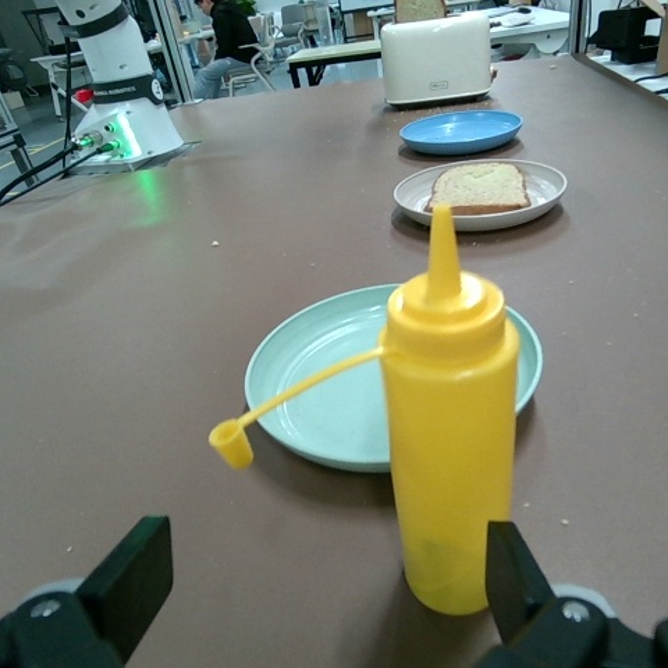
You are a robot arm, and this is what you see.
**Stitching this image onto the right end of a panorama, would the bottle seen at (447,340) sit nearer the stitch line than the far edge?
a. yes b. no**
b. no

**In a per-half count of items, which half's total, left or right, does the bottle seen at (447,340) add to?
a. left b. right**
b. right

